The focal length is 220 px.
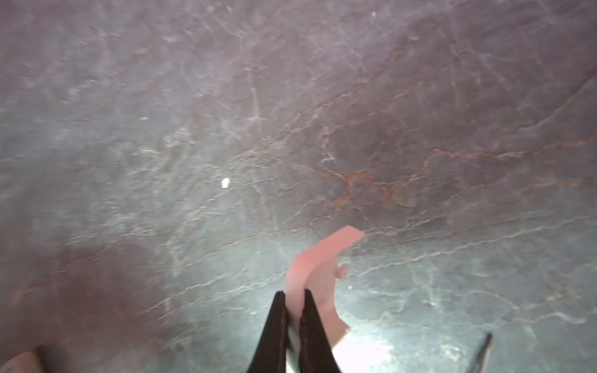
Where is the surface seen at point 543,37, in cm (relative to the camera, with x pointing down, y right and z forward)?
(-7.7, 13.5, 12.4)

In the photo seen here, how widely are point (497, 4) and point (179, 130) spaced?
22.7 cm

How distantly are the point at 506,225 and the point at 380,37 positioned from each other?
129 millimetres

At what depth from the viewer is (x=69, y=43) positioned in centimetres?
21.2

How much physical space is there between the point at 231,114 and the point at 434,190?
0.148 metres

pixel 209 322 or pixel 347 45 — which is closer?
pixel 347 45

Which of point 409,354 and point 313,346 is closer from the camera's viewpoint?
point 313,346

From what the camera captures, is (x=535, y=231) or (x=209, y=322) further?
(x=209, y=322)

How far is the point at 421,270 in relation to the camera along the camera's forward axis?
13.7 cm

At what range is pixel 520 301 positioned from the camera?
0.126 metres

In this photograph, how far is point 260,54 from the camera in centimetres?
16.3

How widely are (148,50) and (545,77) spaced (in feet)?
0.928

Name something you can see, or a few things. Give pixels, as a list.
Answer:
- battery cover (318,264)

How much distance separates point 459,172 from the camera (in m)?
0.133

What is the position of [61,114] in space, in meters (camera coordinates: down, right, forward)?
(-0.069, -0.244, 0.213)

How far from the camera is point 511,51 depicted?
0.419 ft

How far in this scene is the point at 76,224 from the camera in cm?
20.5

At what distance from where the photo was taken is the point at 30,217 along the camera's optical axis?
22.1 centimetres
